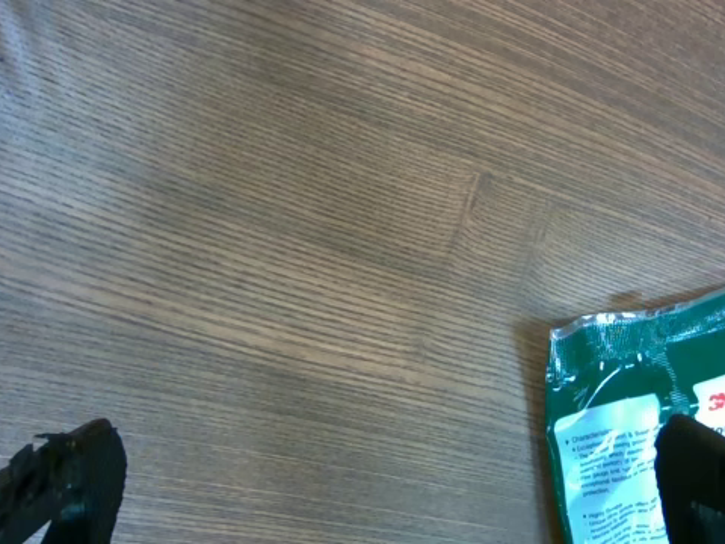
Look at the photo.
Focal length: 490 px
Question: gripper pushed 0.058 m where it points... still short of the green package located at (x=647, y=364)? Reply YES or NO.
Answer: YES

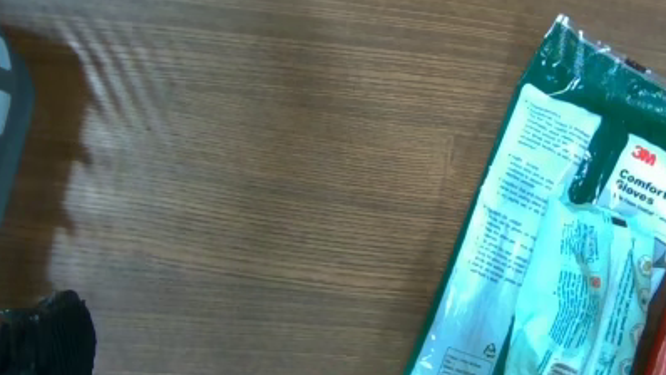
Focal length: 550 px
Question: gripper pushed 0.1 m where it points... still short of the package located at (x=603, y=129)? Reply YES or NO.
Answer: YES

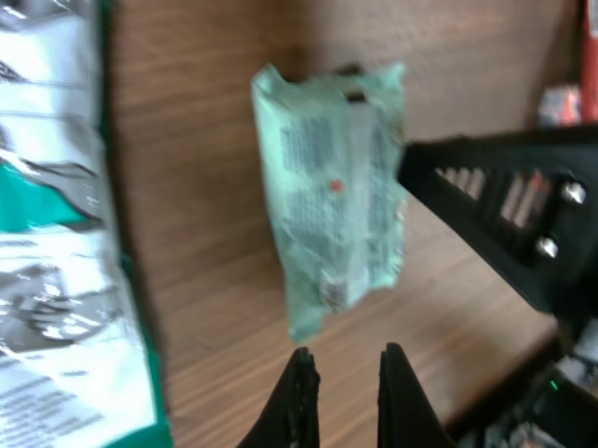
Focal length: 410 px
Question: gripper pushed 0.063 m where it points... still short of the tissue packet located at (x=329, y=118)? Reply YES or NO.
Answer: YES

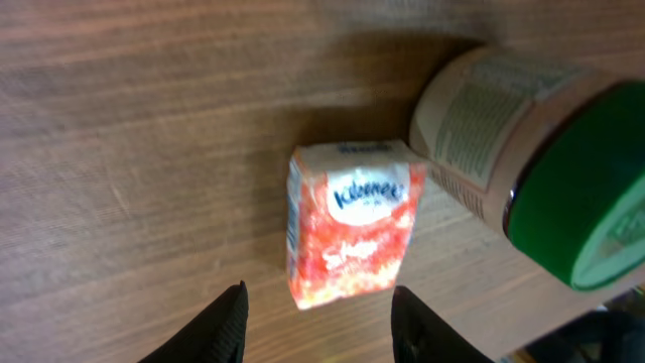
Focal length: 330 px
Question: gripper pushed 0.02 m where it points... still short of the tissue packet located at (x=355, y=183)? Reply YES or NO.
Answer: YES

